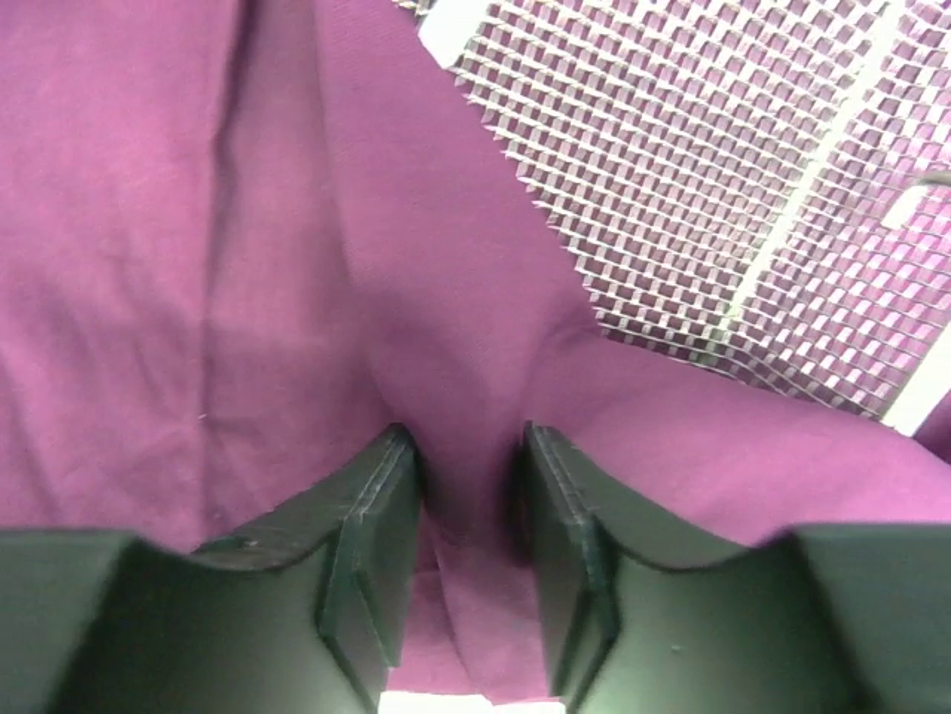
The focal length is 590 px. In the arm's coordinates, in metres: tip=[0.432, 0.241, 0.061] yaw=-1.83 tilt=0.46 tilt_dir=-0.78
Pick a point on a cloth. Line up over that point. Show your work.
Cloth: pixel (468, 491)
Going straight down, the gripper lands at: (460, 428)
Gap right in the image ≈ -0.002 m
Gap up in the image ≈ -0.007 m
Image right, in the arm's axes = (cos(yaw), sin(yaw)) = (cos(-1.83), sin(-1.83)) = (-0.256, -0.967)
Image up, in the arm's axes = (-sin(yaw), cos(yaw)) = (0.967, -0.256)
Move = gap right · image right + gap up · image up = -0.002 · (-0.256, -0.967) + (-0.007) · (0.967, -0.256) = (-0.006, 0.004) m
Target = tip + move = (0.432, 0.241) + (-0.006, 0.004) = (0.426, 0.245) m
Distance to move = √((-0.006)² + 0.004²) = 0.007 m
Lined up to begin with (within 0.02 m)? 0.007 < 0.02, so yes
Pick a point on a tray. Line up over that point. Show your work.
Tray: pixel (713, 179)
Going straight down, the gripper lands at: (460, 428)
Gap right in the image ≈ 0.094 m
Gap up in the image ≈ 0.051 m
Image right, in the arm's axes = (cos(yaw), sin(yaw)) = (cos(-1.83), sin(-1.83)) = (-0.256, -0.967)
Image up, in the arm's axes = (-sin(yaw), cos(yaw)) = (0.967, -0.256)
Move = gap right · image right + gap up · image up = 0.094 · (-0.256, -0.967) + 0.051 · (0.967, -0.256) = (0.025, -0.104) m
Target = tip + move = (0.432, 0.241) + (0.025, -0.104) = (0.457, 0.137) m
Distance to move = √(0.025² + (-0.104)²) = 0.107 m
Lined up to begin with (within 0.02 m)? 0.107 ≥ 0.02, so no
